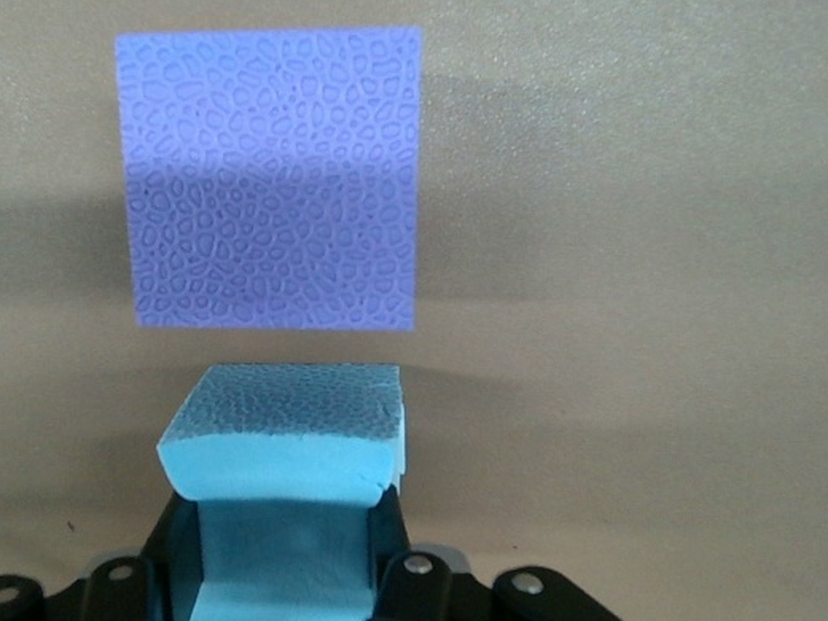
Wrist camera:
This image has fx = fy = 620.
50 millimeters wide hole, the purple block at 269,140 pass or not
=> No.
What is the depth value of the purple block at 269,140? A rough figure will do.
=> Estimated at 0.17 meters.
